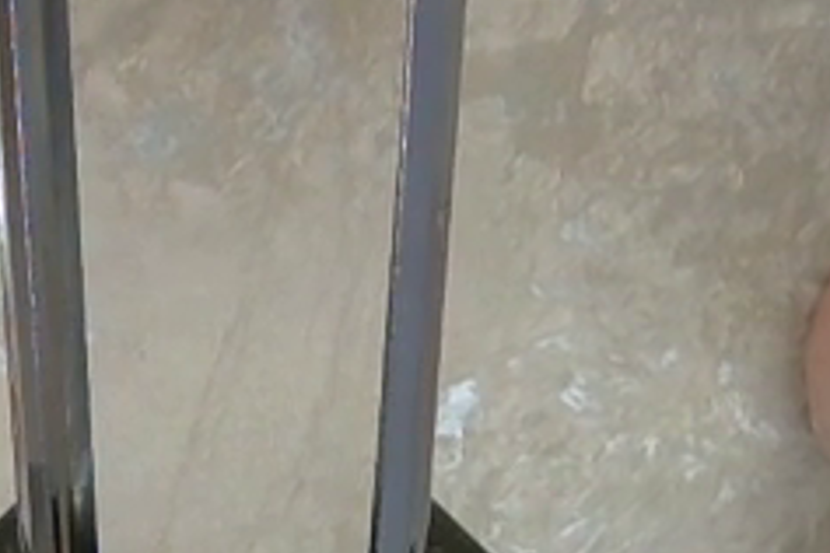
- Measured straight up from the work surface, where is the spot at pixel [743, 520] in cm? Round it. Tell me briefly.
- The spot at pixel [743, 520] is 0 cm above the work surface.
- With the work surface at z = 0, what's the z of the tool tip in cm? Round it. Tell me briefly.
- The tool tip's height over the work surface is 19 cm.
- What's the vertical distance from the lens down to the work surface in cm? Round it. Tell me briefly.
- The lens's height over the work surface is 33 cm.
